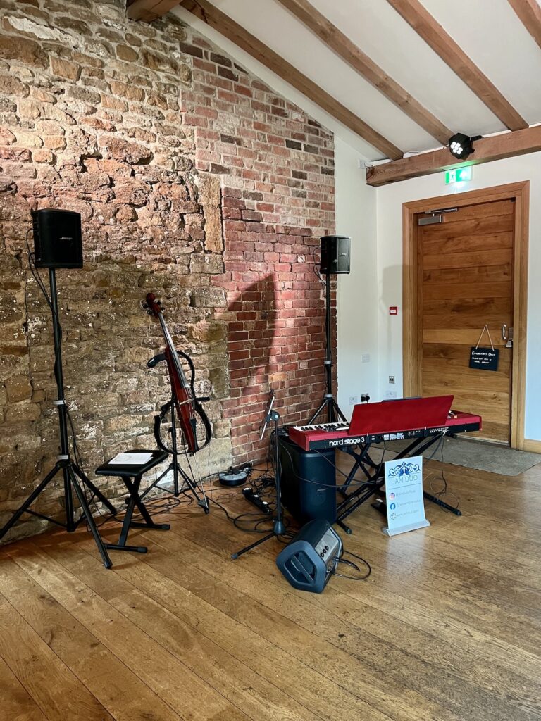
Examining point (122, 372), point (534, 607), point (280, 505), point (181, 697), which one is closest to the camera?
point (181, 697)

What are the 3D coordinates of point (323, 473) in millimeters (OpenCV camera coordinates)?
(328, 697, 3260)

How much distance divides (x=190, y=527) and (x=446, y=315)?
344cm

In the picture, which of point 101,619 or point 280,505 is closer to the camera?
point 101,619

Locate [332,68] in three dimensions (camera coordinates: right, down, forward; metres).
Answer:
(0.52, -2.43, 4.39)

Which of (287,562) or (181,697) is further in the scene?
(287,562)

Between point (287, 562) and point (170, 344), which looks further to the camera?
point (170, 344)

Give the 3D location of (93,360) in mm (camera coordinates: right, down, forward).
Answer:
(-1211, -2, 3611)

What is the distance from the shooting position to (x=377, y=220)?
5.80 m

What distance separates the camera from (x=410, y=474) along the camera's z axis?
3.26 m

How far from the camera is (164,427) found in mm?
3977

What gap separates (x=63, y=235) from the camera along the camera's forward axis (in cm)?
302

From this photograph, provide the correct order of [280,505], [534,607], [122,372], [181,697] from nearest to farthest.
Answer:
1. [181,697]
2. [534,607]
3. [280,505]
4. [122,372]

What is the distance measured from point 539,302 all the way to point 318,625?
3.60 meters

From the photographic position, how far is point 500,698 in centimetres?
190

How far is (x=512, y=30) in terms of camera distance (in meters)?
3.61

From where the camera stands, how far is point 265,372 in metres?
4.73

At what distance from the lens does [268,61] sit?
433cm

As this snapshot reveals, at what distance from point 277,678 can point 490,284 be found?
4.18 meters

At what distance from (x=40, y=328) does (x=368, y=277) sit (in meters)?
3.54

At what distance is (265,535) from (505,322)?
3181 mm

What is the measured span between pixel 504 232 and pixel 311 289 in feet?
6.11

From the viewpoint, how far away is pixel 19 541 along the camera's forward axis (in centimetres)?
329
